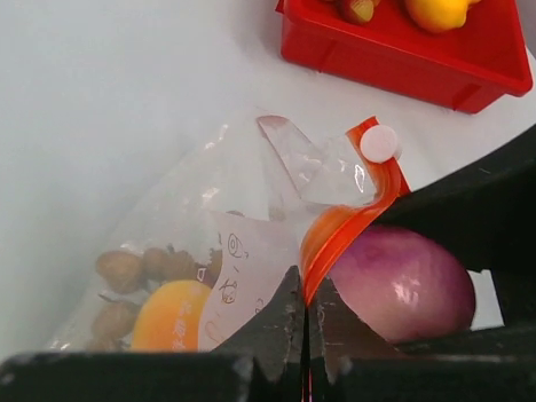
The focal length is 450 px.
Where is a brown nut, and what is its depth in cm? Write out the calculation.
Position in the image: (118, 266)
Opposite edges: (119, 251), (119, 292)
Size in the image = 292 - 251 = 41 px
True size ≈ 3.1 cm
Distance = focal length * true size / size in the image = 450 * 3.1 / 41 = 34.0 cm
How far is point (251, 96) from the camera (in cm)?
44.3
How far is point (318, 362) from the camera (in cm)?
7.5
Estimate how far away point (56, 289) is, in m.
0.317
